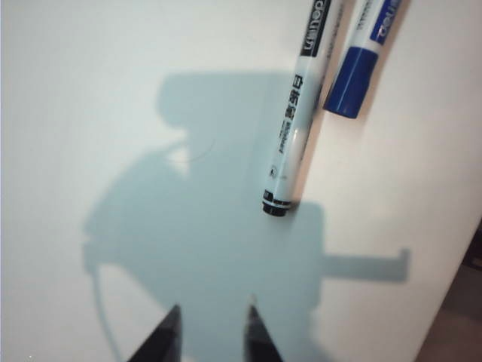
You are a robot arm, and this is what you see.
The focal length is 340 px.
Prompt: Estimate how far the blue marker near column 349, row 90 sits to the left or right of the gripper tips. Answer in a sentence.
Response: Measured left/right from the fingertips, the blue marker near column 349, row 90 sits 5.6 cm to the right.

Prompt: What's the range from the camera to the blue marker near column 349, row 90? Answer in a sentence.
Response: In camera coordinates, the blue marker near column 349, row 90 has a depth of 16.2 cm.

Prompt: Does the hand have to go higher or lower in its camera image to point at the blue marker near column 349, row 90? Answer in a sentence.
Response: To face the blue marker near column 349, row 90 head-on, the arm should shift in its camera frame up.

